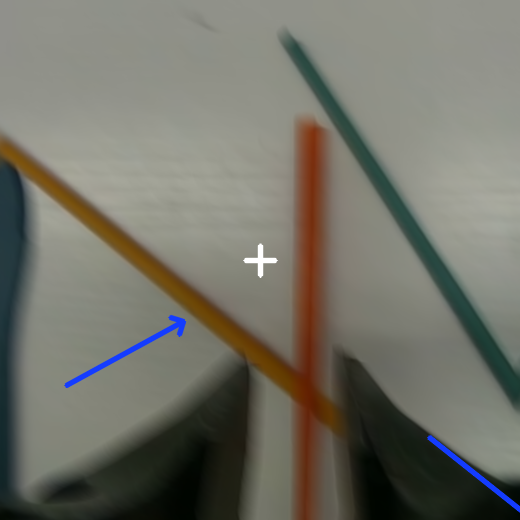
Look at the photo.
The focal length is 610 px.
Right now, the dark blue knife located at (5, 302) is 0.120 m from the gripper tips.
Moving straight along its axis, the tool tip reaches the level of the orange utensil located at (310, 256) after 0.053 m.
